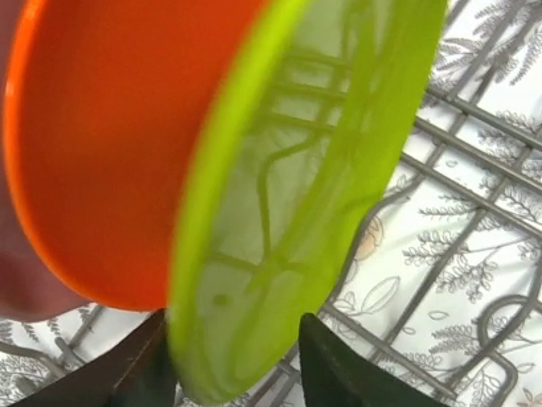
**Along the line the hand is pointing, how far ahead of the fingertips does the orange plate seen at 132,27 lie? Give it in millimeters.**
41 mm.

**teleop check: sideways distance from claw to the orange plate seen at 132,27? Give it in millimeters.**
Left: 25 mm.

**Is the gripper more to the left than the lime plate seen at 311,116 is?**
Yes.

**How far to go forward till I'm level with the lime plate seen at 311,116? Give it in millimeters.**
42 mm.

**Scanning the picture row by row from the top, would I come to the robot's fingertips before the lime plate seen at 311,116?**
No.

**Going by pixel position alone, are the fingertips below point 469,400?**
No.

